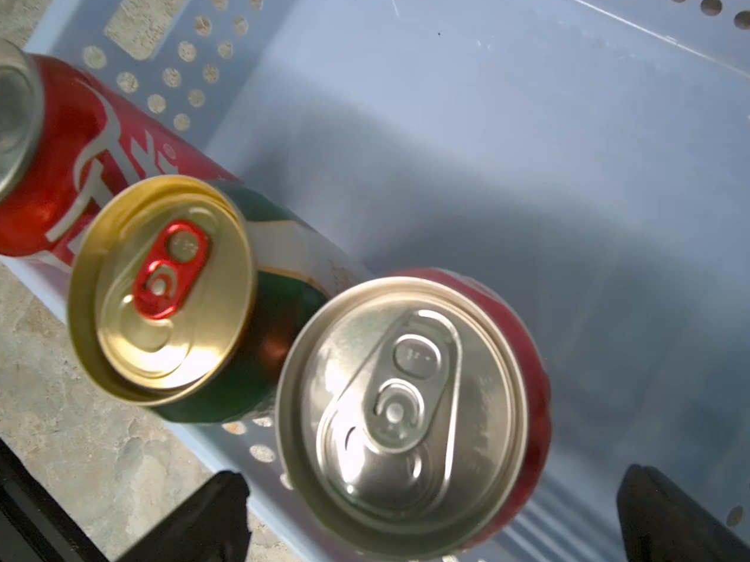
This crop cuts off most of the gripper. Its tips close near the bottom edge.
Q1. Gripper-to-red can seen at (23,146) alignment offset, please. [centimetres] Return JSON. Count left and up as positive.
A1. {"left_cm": 12.0, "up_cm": 7.9}

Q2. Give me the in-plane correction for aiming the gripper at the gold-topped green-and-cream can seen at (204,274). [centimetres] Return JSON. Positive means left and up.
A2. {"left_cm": 6.0, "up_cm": 5.2}

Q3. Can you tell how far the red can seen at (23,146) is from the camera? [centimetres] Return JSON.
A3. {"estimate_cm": 11.7}

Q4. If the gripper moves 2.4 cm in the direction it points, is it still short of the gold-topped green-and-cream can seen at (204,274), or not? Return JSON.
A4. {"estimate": true}

